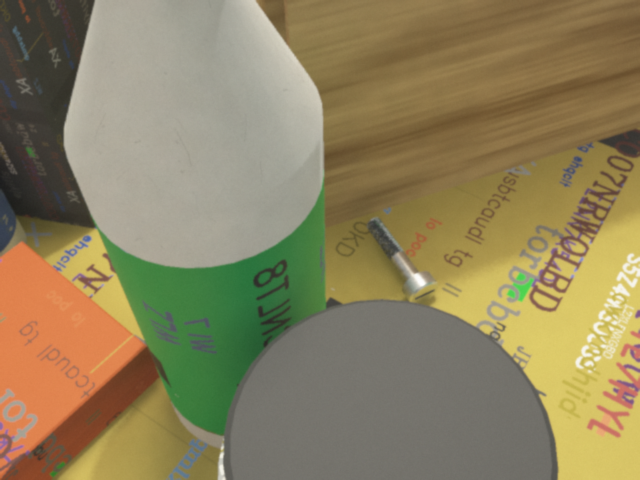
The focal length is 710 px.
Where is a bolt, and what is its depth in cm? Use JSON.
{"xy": [413, 279], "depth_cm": 31.5}
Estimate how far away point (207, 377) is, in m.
0.23
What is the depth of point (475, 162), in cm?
35.8
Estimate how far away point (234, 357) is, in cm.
22.0
